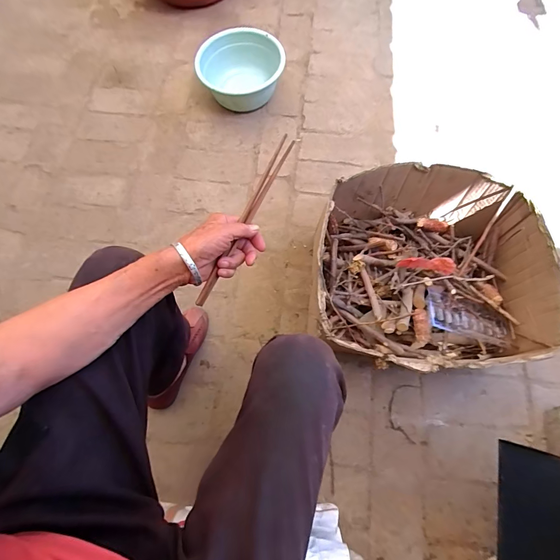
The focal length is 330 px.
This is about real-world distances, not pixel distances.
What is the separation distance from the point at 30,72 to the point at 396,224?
1.339 metres

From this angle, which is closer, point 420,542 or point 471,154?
point 420,542

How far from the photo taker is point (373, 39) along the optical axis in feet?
3.728

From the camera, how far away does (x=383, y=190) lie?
2.494ft

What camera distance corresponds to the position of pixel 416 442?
2.442 feet

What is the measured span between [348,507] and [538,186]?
1025 millimetres

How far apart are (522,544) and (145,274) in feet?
1.935

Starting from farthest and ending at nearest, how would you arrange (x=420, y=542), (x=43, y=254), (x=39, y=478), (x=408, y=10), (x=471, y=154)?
(x=408, y=10) > (x=471, y=154) > (x=43, y=254) > (x=420, y=542) > (x=39, y=478)

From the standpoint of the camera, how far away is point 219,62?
103.7cm

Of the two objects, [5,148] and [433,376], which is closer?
[433,376]

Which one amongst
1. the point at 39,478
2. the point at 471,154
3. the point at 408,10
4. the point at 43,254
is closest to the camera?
the point at 39,478

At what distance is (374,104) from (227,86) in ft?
1.653

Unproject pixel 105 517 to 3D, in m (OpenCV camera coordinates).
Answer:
(-0.187, 0.254, 0.349)

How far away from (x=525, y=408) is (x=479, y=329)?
0.243 metres

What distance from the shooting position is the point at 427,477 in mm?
719

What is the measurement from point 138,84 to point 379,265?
38.97 inches

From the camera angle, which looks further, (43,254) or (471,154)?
(471,154)

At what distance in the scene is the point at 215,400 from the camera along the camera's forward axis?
780 mm

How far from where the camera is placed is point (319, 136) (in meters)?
1.025

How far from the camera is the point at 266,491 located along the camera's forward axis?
32.3 cm

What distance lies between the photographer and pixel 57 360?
0.343 m

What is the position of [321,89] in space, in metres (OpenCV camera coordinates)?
(0.136, -0.628, 1.074)

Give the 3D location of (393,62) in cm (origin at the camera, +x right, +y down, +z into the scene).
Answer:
(38.6, -73.6, 110.5)
